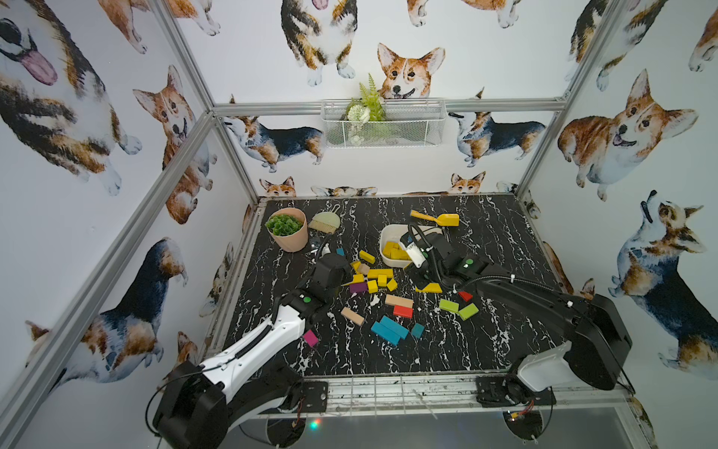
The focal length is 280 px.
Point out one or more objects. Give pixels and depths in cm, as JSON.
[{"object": "yellow toy shovel", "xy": [444, 219], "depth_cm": 115.3}, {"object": "small teal block", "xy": [417, 330], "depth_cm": 85.7}, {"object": "red block in pile", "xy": [399, 310], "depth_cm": 90.4}, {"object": "magenta block", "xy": [309, 337], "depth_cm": 85.8}, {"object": "terracotta pot with plant", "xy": [288, 227], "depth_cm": 97.5}, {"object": "artificial fern and flower", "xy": [365, 116], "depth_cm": 82.8}]
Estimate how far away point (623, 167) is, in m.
0.769
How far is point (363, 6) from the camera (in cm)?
75.4
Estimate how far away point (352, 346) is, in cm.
84.2
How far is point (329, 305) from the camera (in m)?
0.613
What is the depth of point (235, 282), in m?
1.005
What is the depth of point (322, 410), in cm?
73.6
